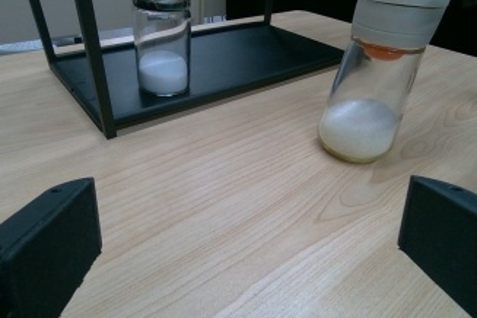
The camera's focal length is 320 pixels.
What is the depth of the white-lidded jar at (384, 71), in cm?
25.6
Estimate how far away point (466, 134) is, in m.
0.336
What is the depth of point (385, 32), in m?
0.222
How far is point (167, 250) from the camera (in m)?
0.204
